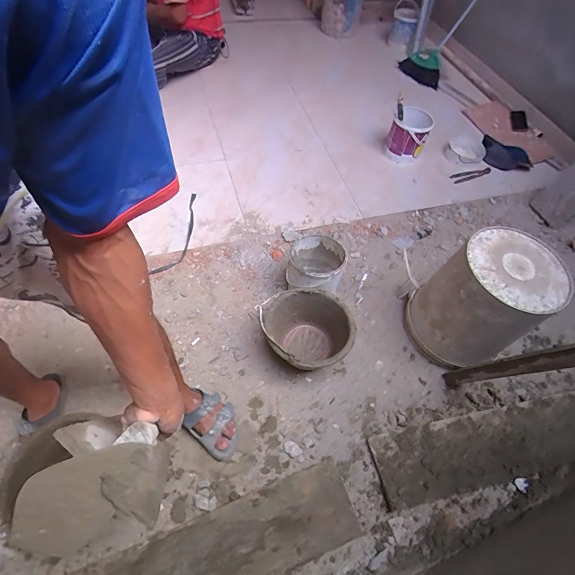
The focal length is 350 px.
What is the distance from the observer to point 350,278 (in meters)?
1.22

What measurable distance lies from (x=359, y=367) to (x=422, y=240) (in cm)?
57.6

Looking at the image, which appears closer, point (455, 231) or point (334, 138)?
point (455, 231)

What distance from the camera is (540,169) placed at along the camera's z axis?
4.574ft

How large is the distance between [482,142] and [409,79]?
669 mm

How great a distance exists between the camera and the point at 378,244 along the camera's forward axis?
4.403ft

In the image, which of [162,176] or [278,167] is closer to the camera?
[162,176]

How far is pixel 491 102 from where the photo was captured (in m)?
1.68

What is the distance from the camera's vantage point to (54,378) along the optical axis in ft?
3.14

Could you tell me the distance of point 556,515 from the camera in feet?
2.57

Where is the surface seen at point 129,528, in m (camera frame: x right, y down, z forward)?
(-0.367, 0.560, 0.807)

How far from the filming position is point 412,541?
82.6 centimetres

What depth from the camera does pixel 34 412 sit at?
33.78 inches

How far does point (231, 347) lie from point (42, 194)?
0.84m

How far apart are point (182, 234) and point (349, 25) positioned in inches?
65.17

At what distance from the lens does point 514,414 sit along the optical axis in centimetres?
96.6

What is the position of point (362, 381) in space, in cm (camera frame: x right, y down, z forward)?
(22.0, 27.5, 102.1)

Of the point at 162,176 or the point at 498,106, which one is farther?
the point at 498,106

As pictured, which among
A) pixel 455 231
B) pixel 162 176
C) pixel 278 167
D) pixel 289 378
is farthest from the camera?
pixel 278 167

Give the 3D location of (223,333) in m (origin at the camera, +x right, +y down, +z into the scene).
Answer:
(-0.204, 0.145, 1.106)

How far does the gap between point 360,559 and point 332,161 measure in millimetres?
1348

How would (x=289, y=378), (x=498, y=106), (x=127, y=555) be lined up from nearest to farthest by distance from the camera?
(x=127, y=555), (x=289, y=378), (x=498, y=106)

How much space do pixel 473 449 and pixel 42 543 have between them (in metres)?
0.93
